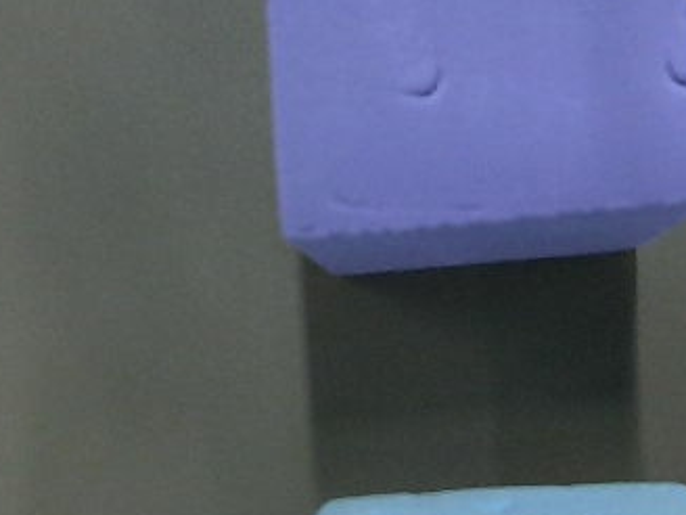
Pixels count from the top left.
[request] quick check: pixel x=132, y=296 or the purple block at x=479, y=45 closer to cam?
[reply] The purple block at x=479, y=45
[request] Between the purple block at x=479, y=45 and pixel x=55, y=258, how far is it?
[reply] 10.5 centimeters
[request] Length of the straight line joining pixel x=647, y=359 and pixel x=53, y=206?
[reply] 12.3 centimeters
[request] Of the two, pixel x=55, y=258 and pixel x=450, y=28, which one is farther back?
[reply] Pixel x=55, y=258
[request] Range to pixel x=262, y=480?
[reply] 19.2 centimeters
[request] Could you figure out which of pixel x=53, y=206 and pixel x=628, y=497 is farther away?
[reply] Pixel x=53, y=206
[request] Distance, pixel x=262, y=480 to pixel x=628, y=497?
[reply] 7.3 centimeters
